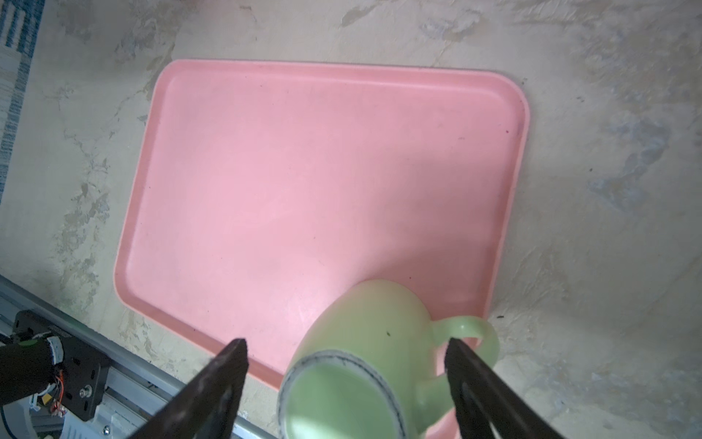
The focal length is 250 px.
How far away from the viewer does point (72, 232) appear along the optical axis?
1.123ft

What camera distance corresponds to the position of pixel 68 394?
30.2cm

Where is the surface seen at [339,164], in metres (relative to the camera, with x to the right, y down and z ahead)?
(-0.007, -0.043, 0.221)

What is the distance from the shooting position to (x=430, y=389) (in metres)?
0.105

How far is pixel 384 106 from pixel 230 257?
0.201 metres

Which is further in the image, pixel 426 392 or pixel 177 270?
pixel 177 270

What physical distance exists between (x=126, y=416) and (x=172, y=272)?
169 millimetres

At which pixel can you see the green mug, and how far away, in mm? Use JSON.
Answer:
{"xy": [365, 342], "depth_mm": 108}

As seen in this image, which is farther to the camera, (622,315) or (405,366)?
(622,315)

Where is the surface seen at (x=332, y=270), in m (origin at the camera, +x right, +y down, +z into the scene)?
(-0.013, 0.044, 0.215)

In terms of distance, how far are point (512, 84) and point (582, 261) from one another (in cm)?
12.2

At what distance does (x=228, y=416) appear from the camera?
83mm

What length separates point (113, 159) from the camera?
0.326 meters

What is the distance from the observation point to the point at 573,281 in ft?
0.539

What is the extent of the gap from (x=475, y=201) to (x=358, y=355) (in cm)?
13.9

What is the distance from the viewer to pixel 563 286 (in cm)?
16.6

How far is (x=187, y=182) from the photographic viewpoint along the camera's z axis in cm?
27.7

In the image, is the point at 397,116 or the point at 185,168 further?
the point at 185,168
